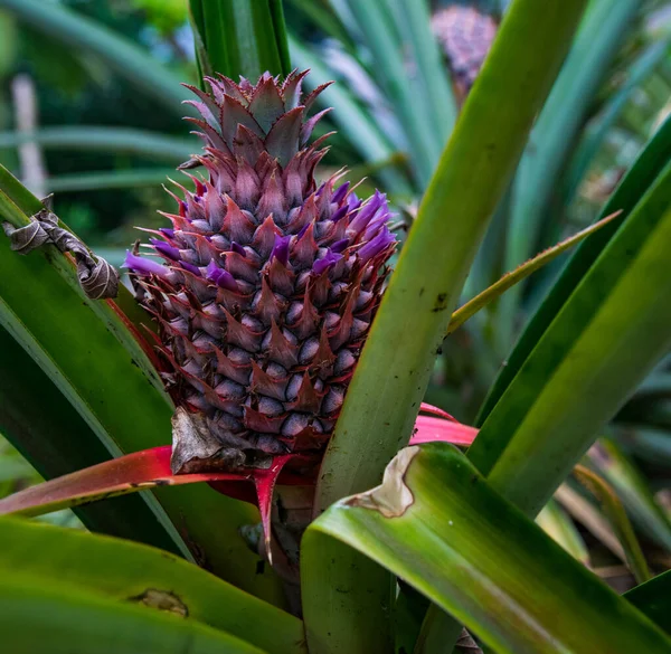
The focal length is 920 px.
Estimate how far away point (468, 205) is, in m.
0.28
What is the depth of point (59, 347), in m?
0.34
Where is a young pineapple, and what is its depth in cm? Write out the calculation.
Pixel: (263, 280)
Opposite edges: (260, 464), (270, 75)
Apparent span = sqrt((270 - 260)^2 + (464 - 75)^2) = 389 px
True span ≈ 15.4 cm
Distance from the camera = focal length * true span / apparent span = 920 * 15.4 / 389 = 36.4 cm
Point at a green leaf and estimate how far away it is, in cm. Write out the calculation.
Pixel: (433, 277)
Opposite edges: (321, 640), (536, 5)
Apparent span = sqrt((536 - 321)^2 + (640 - 5)^2) = 670 px
True span ≈ 20.9 cm
Distance from the camera = focal length * true span / apparent span = 920 * 20.9 / 670 = 28.7 cm
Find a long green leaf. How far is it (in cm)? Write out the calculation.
Pixel: (519, 276)
Opposite edges: (447, 325), (615, 214)
Apparent span = sqrt((615 - 447)^2 + (325 - 214)^2) = 201 px
True span ≈ 7.4 cm
Distance from the camera = focal length * true span / apparent span = 920 * 7.4 / 201 = 33.9 cm
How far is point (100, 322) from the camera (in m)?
0.35
